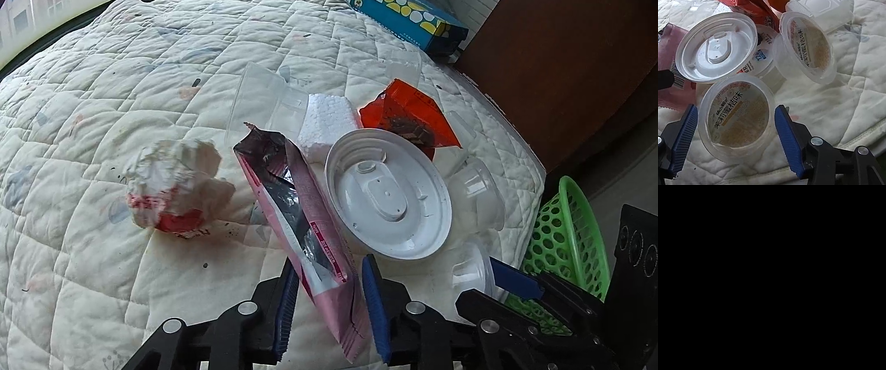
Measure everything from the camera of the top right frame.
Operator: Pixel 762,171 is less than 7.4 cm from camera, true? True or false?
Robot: False
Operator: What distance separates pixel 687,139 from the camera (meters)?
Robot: 0.090 m
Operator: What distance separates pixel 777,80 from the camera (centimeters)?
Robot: 17.1 cm
